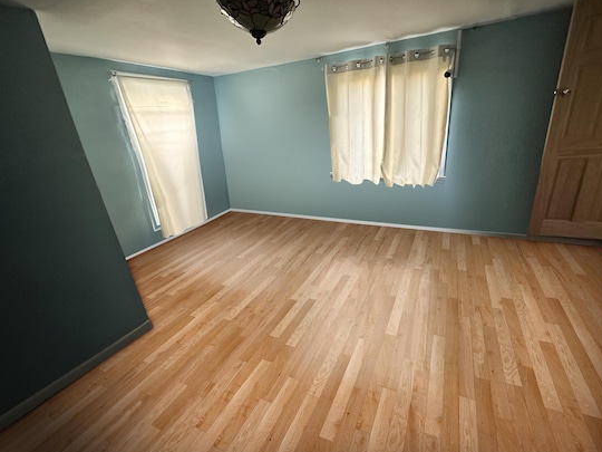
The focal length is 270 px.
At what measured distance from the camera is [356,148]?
3.34m

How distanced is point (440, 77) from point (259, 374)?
3074mm

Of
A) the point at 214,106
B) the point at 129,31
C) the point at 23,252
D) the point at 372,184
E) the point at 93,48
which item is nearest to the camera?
the point at 23,252

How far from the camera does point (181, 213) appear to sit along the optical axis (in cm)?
368

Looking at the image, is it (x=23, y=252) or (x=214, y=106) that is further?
(x=214, y=106)

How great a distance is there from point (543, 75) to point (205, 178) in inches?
162

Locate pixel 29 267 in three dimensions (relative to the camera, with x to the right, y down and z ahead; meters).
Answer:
(-1.44, 0.22, 1.51)

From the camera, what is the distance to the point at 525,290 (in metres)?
2.11

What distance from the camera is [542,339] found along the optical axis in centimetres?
165

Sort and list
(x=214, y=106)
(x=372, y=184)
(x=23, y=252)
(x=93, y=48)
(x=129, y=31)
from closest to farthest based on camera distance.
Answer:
(x=23, y=252) < (x=129, y=31) < (x=93, y=48) < (x=372, y=184) < (x=214, y=106)

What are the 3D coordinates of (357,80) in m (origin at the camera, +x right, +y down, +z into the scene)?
(0.65, -1.65, 3.07)

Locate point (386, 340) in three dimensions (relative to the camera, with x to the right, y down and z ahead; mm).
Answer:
(575, 767, 1780)

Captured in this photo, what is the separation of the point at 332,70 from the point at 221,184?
2414 mm

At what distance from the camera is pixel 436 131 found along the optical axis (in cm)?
284

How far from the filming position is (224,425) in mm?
1357

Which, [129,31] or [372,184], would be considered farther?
[372,184]

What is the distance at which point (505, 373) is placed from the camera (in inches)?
57.9

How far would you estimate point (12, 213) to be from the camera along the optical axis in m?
1.45

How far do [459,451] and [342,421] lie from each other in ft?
1.70

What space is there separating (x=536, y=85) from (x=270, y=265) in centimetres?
310

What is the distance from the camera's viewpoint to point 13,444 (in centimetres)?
137

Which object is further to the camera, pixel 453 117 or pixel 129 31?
pixel 453 117

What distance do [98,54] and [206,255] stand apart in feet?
7.17
